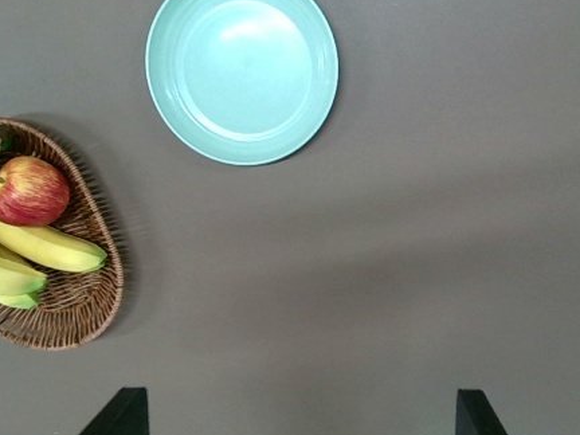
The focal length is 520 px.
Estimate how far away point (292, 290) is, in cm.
60.9
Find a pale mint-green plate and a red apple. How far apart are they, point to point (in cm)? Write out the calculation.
Pale mint-green plate: pixel (242, 59), depth ≈ 54.2 cm
Red apple: pixel (30, 191), depth ≈ 52.7 cm
Gap in the image plane ≈ 25.5 cm
Depth gap = 54.2 - 52.7 = 1.5 cm
Total distance = sqrt(gap in the image plane^2 + depth gap^2) = sqrt(25.5^2 + 1.5^2) = 25.5 cm
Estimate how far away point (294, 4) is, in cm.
52.1
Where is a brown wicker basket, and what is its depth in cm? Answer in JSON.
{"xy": [78, 308], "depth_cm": 62.2}
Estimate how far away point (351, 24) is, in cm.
53.2
